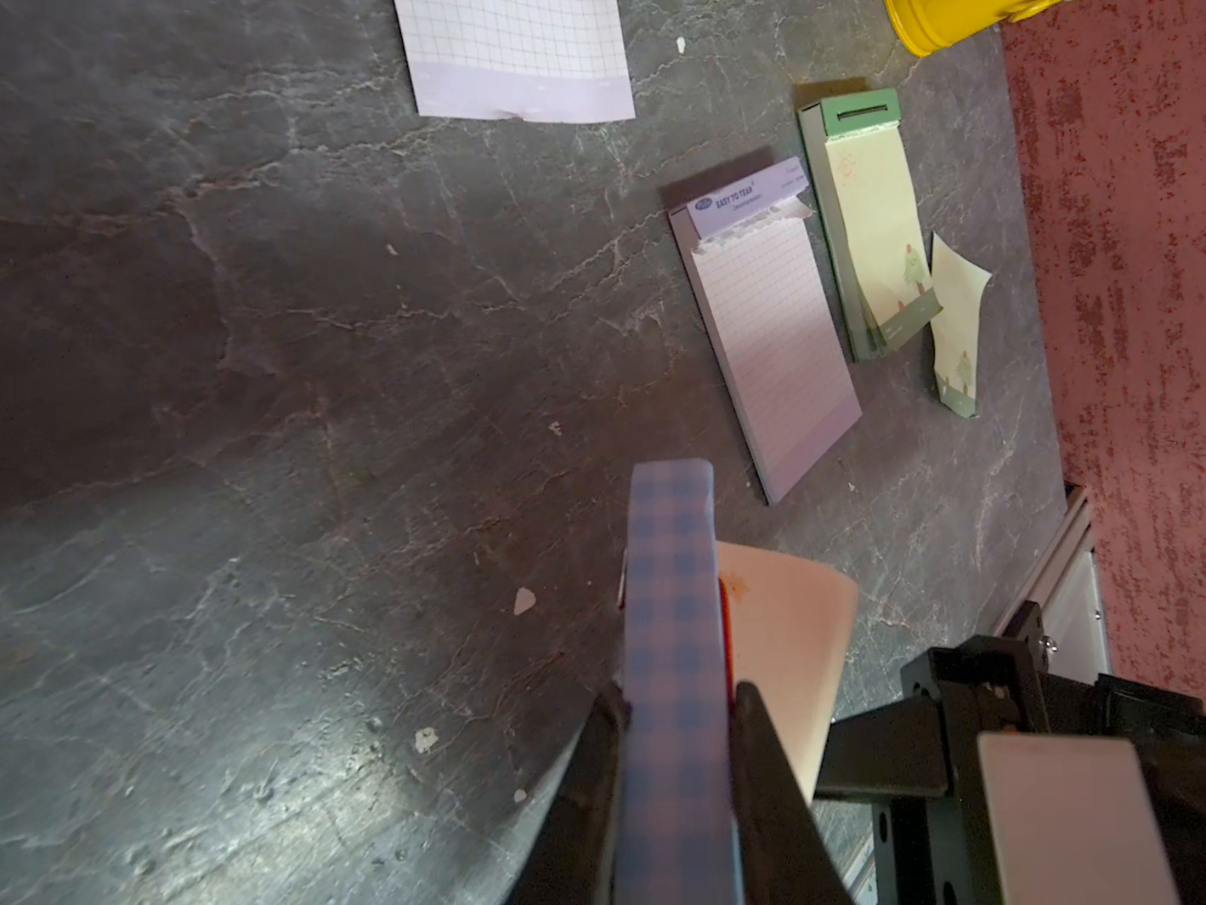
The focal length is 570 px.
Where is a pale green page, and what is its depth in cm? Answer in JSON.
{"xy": [962, 279], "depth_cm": 46.5}
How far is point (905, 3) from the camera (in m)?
0.400
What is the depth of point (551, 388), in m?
0.219
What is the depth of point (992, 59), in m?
0.537
